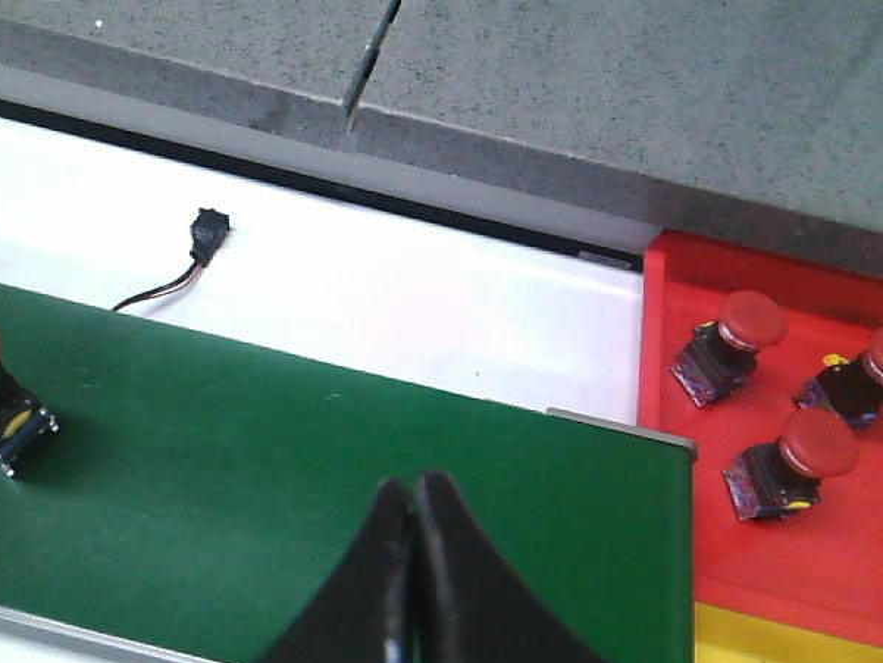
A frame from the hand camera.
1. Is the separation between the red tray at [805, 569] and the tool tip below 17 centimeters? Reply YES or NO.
NO
